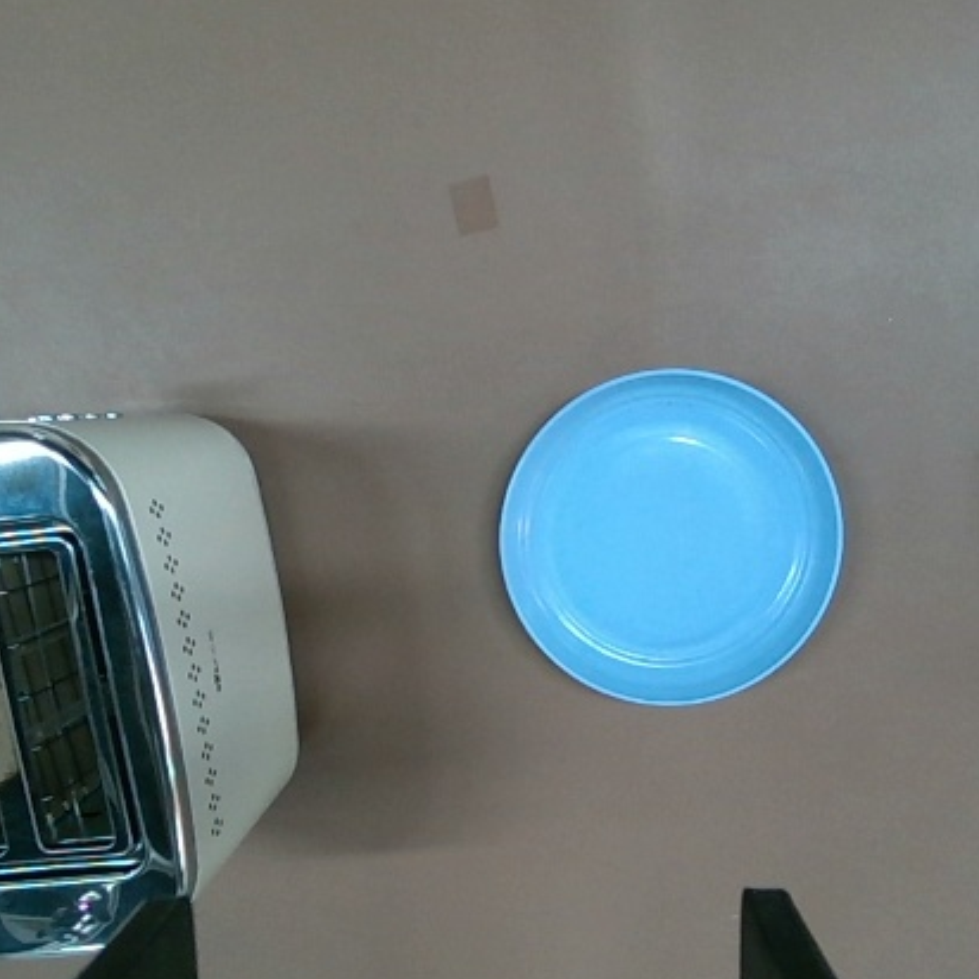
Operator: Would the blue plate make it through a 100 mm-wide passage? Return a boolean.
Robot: false
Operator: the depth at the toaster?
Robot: 393 mm
